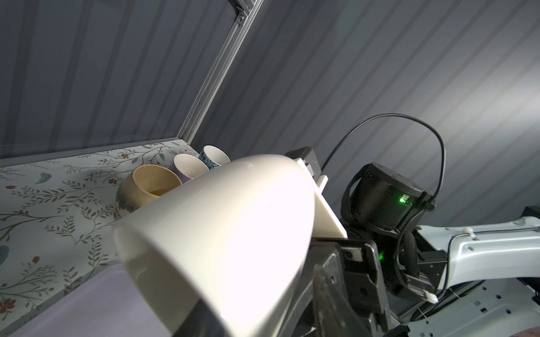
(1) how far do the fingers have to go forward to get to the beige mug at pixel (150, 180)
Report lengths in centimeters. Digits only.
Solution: 27.0
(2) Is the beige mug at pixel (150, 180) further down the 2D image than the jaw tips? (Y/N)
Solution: N
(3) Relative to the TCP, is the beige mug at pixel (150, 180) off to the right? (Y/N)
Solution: N
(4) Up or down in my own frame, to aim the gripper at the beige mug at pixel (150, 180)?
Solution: down
